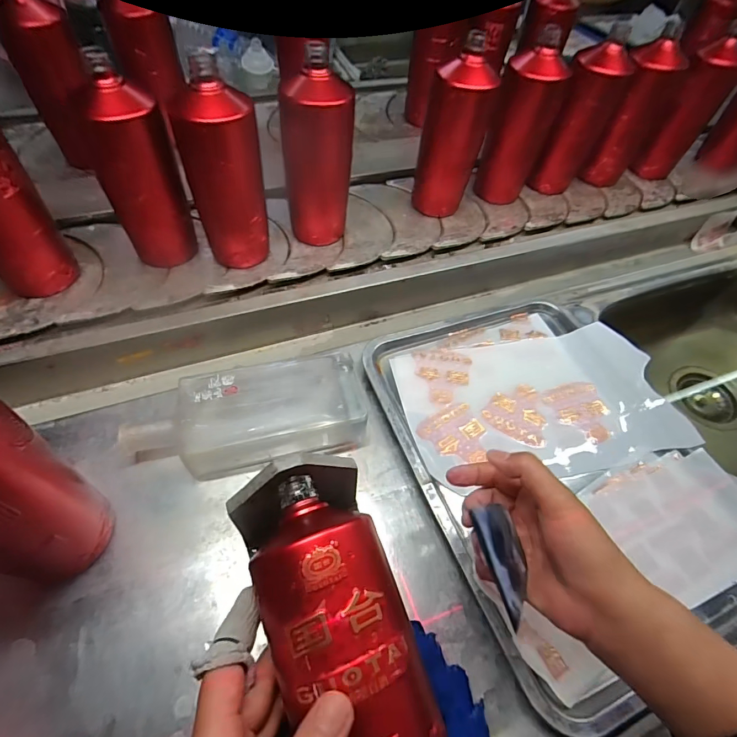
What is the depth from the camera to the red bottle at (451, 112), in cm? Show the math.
Edges: (478, 29), (434, 218)
Actual span across the view ≈ 26.2 cm
Apparent span = sqrt((478 - 434)^2 + (218 - 29)^2) = 194 px
Focal length ≈ 420 px
Depth = focal length * actual span / apparent span = 420 * 26.2 / 194 = 56.7 cm
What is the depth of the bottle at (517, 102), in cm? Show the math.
Edges: (554, 23), (494, 203)
Actual span across the view ≈ 27.1 cm
Apparent span = sqrt((554 - 494)^2 + (203 - 23)^2) = 190 px
Depth = focal length * actual span / apparent span = 420 * 27.1 / 190 = 59.9 cm
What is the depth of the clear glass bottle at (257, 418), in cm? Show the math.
Edges: (118, 446), (366, 396)
Actual span across the view ≈ 24.7 cm
Apparent span = sqrt((366 - 118)^2 + (446 - 396)^2) = 253 px
Depth = focal length * actual span / apparent span = 420 * 24.7 / 253 = 41.0 cm
